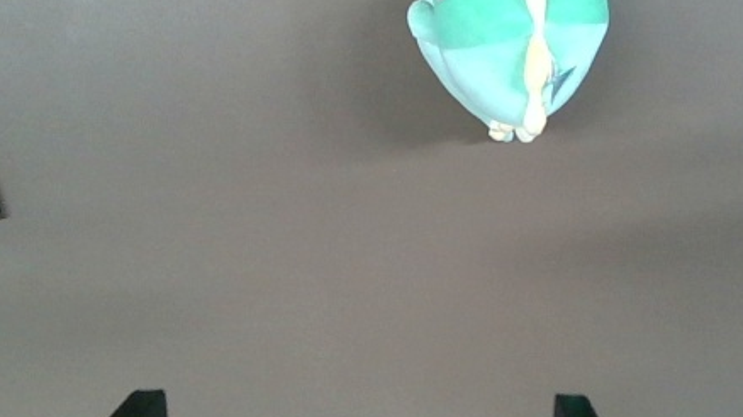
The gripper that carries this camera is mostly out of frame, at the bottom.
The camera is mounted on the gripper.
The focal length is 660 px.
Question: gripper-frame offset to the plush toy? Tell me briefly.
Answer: Roughly 6.8 centimeters right, 11.7 centimeters up and 21.3 centimeters forward.

